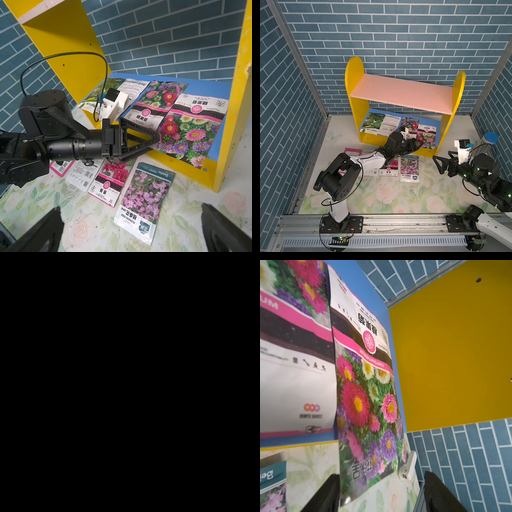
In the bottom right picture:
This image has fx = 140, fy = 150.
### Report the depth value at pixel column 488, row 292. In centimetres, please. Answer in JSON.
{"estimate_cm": 18.7}

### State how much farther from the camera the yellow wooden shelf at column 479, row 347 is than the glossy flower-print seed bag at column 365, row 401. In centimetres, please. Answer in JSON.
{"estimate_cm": 5.2}

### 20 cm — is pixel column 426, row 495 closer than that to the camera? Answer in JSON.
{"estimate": true}

